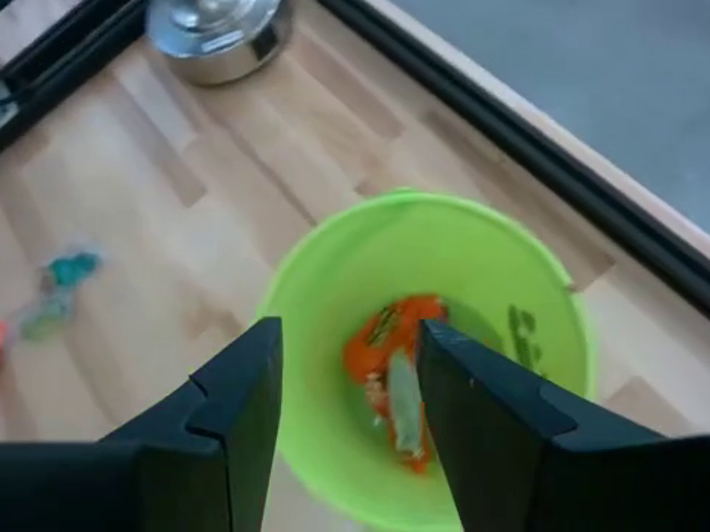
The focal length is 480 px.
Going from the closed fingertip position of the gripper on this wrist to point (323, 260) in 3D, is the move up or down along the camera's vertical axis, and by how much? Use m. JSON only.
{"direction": "up", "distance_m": 0.021}

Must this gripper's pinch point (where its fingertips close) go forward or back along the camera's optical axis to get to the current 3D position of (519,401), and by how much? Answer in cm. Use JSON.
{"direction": "back", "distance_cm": 4.1}

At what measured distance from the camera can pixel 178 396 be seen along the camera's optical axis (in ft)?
0.22

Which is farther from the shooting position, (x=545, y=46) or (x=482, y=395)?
(x=545, y=46)

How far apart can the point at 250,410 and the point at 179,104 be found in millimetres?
422

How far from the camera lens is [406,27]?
39.1 cm

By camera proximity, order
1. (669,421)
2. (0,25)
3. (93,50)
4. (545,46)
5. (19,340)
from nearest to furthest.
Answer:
(669,421) → (19,340) → (93,50) → (0,25) → (545,46)

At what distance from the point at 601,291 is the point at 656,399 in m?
0.07

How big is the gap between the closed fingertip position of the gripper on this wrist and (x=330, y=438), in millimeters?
172

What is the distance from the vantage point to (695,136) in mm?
1190

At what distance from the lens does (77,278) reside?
39.0 cm

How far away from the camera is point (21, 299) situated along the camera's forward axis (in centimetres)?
39.4

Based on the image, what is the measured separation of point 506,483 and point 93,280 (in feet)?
1.31

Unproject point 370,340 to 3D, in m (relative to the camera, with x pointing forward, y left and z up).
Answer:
(0.310, -0.009, -0.048)

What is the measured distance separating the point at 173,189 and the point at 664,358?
37.3 centimetres

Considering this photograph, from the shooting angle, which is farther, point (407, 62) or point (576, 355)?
point (407, 62)

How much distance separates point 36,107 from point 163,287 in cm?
25.1

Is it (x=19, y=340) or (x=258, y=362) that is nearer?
(x=258, y=362)

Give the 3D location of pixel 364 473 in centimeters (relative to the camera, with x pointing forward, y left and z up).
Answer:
(24.7, -0.4, -10.6)

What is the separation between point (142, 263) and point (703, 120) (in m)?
1.33

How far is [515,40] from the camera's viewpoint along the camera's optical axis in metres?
1.36

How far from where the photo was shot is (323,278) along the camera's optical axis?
0.859 ft

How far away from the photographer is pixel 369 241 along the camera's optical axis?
26.0 cm

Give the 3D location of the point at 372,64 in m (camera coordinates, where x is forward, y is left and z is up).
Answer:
(0.404, -0.013, 0.169)

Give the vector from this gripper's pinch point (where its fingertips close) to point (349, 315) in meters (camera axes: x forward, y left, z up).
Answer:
(0.198, 0.005, -0.014)

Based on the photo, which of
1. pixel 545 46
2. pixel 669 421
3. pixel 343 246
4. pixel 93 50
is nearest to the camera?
pixel 343 246

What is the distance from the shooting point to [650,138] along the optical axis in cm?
120.6
